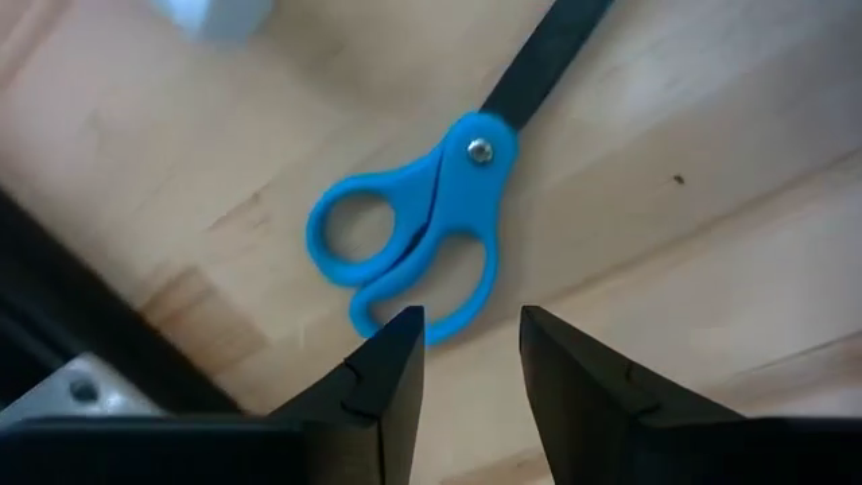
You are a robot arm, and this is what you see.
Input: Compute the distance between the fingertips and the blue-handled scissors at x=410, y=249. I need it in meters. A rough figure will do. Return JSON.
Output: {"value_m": 0.03}
